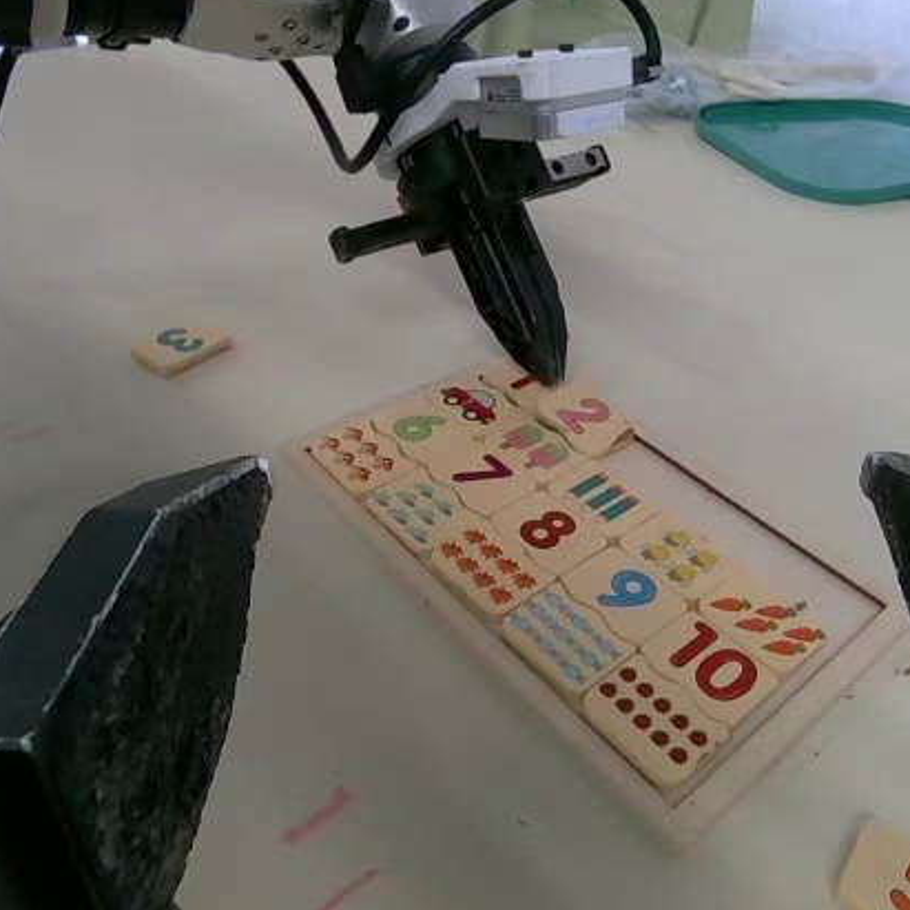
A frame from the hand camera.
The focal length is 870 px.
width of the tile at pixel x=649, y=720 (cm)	3
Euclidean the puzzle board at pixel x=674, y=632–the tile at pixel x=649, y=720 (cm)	4
